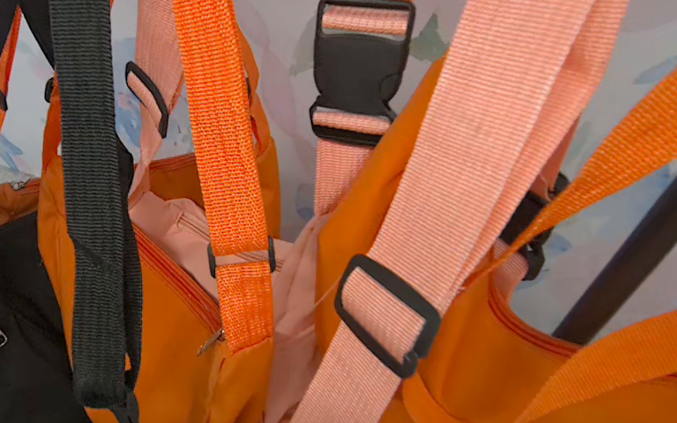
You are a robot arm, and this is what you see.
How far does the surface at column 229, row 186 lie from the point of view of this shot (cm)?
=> 21.8 centimeters
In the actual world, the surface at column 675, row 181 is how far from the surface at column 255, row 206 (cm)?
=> 19.0 centimeters
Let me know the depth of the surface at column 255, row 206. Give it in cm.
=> 22.2 centimeters
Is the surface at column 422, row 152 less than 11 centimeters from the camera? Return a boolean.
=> false
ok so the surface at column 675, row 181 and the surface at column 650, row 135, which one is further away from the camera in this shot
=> the surface at column 675, row 181
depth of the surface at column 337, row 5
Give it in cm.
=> 25.2 centimeters
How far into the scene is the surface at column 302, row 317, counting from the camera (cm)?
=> 29.7 centimeters
